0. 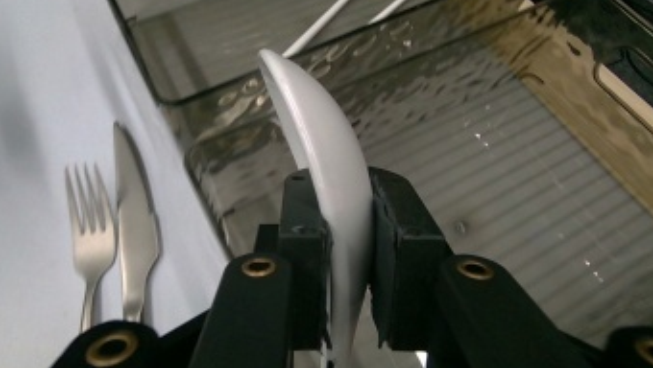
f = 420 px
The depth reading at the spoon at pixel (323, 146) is 90mm.
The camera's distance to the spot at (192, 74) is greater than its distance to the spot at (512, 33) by 38mm.
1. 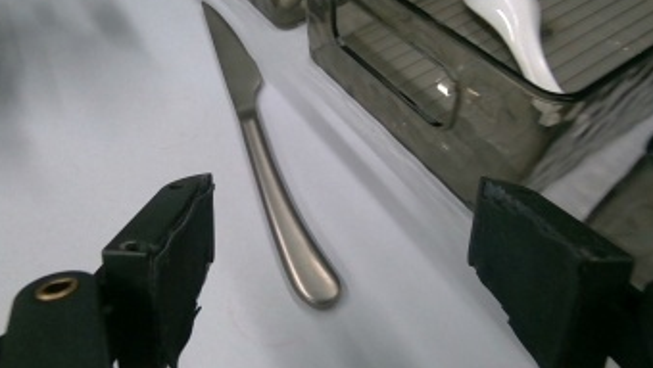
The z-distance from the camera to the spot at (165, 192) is 85mm.
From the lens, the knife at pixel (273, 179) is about 203mm away.
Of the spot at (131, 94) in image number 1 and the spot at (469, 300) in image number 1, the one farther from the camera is the spot at (131, 94) in image number 1.
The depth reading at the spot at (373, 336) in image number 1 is 163mm.
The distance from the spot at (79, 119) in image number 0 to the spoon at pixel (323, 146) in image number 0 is 246mm.
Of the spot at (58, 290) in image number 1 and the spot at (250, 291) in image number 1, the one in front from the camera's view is the spot at (58, 290) in image number 1.
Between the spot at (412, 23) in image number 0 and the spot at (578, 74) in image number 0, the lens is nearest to the spot at (412, 23) in image number 0.
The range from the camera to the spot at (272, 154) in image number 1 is 215mm.
